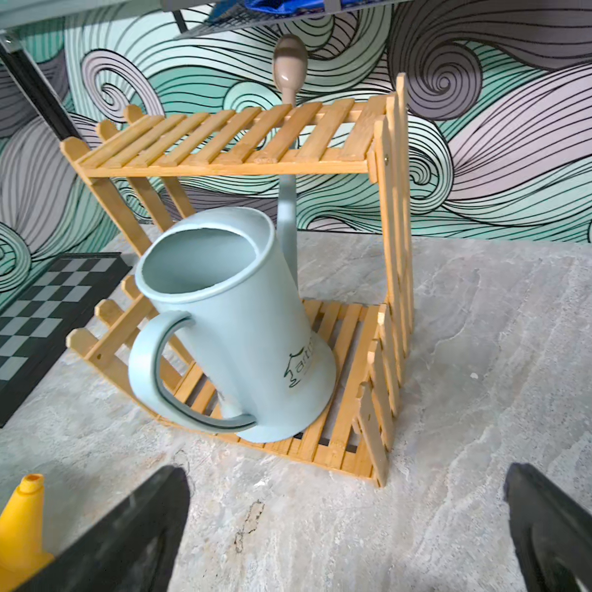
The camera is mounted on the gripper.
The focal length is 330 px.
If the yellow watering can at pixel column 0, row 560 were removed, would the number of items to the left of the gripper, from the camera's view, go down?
yes
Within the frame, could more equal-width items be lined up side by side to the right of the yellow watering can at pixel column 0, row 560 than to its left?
yes
